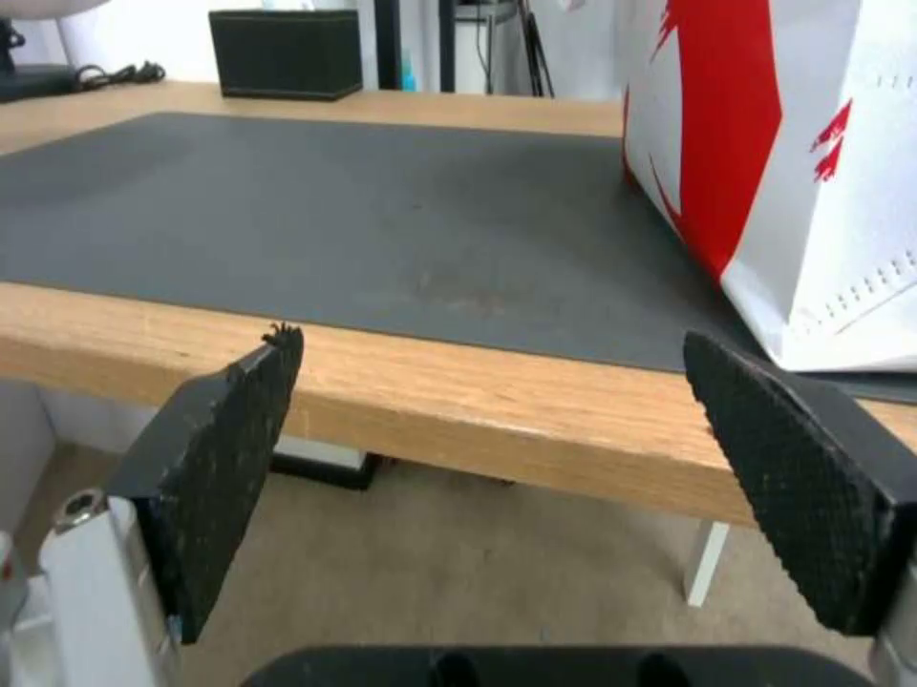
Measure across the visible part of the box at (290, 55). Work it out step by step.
Actual size ≈ 23.1 cm
Edge pixels: (215, 55), (360, 55)
Size in the image = 360 - 215 = 145 px
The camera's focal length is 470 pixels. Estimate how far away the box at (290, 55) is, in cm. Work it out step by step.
Distance from the camera = focal length * actual size / size in the image = 470 * 23.1 / 145 = 74.9 cm
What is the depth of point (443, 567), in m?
1.07
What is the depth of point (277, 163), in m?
0.49
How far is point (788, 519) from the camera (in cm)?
8.9
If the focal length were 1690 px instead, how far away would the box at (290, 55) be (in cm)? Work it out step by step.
Distance from the camera = focal length * actual size / size in the image = 1690 * 23.1 / 145 = 269.2 cm
